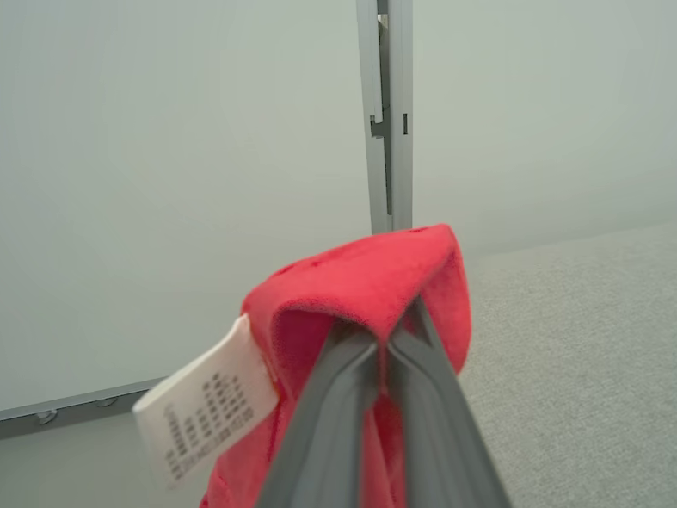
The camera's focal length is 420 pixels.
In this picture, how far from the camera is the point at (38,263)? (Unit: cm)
67.0

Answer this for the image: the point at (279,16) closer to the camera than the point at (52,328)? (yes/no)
yes

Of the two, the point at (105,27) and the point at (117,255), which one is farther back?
point at (117,255)

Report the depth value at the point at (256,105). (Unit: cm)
64.2

